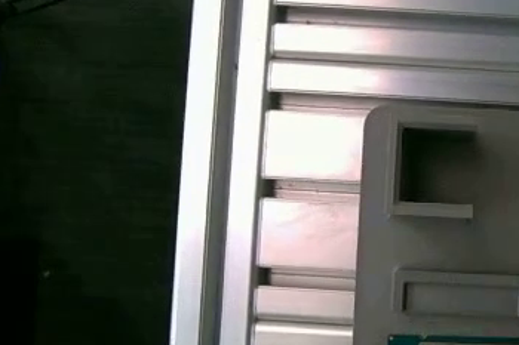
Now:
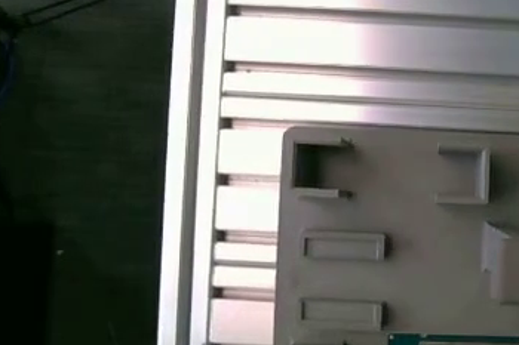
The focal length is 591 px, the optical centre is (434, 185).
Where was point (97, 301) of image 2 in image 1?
[87, 329]
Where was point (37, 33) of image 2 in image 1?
[26, 25]
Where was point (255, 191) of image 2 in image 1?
[315, 204]
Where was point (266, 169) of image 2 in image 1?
[333, 173]
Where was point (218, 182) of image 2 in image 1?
[261, 189]
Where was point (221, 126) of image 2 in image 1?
[267, 106]
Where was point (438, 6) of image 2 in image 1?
out of view
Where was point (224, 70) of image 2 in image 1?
[272, 20]
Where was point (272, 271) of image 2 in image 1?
[344, 332]
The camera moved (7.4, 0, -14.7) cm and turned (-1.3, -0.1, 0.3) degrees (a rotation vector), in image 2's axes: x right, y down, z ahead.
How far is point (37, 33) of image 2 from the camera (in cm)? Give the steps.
Match in image 1: (26, 25)
Lens distortion: too large to triangulate
Estimated depth ~ 126.8 cm
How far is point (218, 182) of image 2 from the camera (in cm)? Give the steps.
Match in image 1: (261, 189)
Lens distortion: small
Without the rotation = (261, 189) rotated by (1.3, 0.1, -0.3) degrees = (262, 176)
Shift in x = 262 - 218 = 44 px
Pixels from centre = 262 - 434 = -172 px
Depth = (focal length * move right - pixels from centre * move ahead) / shift = (591 * 7.4 - (-172) * (-14.7)) / 44 = (4373.4 - 2528.4) / 44 = 1845 / 44 = 41.9 cm
